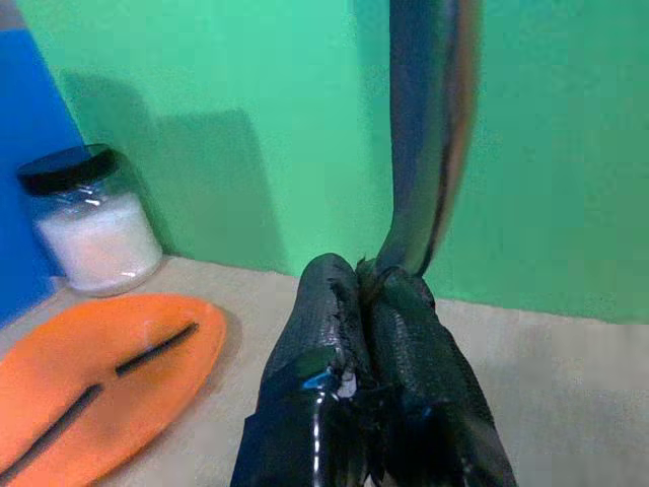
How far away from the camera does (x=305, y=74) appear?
1.087ft

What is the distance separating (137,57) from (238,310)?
275 mm

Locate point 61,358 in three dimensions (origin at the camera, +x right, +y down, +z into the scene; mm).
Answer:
(-259, 118, 402)

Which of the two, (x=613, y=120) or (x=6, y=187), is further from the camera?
(x=6, y=187)

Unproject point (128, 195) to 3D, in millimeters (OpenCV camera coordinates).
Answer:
(-232, -53, 484)

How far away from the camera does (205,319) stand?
40.3 centimetres

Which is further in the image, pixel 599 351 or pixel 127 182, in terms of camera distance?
pixel 127 182

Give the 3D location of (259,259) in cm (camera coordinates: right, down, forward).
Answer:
(-7.4, 2.3, 47.3)

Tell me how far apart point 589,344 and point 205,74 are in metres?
0.397

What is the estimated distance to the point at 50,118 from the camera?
0.492 meters

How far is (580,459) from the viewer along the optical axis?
0.241m

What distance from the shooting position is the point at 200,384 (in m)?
0.322

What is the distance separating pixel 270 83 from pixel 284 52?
0.031 metres

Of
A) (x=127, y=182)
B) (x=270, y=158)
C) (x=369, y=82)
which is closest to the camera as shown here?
(x=369, y=82)

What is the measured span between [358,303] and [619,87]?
255mm

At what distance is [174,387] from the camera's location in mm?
334

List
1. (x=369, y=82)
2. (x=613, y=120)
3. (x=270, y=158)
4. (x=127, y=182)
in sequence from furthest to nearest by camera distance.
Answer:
(x=127, y=182) → (x=270, y=158) → (x=369, y=82) → (x=613, y=120)

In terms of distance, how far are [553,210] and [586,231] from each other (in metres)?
0.028

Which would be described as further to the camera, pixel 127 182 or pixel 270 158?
pixel 127 182

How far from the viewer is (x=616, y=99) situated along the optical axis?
0.243 meters

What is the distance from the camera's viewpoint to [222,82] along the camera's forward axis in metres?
0.374

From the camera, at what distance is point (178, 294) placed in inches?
17.56

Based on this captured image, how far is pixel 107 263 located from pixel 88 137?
0.166 m
